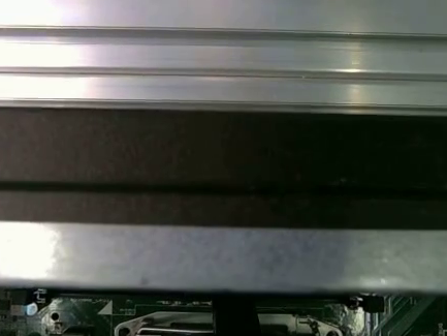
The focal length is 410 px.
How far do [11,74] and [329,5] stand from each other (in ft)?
0.591

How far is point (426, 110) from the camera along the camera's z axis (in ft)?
0.749

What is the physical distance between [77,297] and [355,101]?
17.4 centimetres

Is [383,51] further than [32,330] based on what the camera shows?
Yes

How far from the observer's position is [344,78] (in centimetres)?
23.0

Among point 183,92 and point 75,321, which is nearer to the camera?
point 75,321

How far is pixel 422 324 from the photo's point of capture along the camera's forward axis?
0.192 metres

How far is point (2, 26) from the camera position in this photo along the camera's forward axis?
0.711 feet

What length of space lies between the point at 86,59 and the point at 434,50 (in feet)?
0.638

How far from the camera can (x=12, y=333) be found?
18.4 cm

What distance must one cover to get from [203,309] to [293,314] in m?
0.041

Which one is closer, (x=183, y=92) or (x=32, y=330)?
(x=32, y=330)

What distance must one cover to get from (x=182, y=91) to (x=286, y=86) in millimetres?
58

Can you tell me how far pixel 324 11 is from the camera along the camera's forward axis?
0.739 ft

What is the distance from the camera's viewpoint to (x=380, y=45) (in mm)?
229

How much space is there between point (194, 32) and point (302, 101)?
0.231 feet

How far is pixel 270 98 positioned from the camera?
0.743 feet

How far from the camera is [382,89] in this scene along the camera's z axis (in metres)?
0.230

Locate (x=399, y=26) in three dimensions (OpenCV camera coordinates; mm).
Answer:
(98, -79, 227)

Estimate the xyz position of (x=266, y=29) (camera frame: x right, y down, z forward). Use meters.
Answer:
(0.024, -0.076, 0.224)

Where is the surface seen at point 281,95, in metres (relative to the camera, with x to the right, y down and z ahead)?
(0.032, -0.040, 0.227)
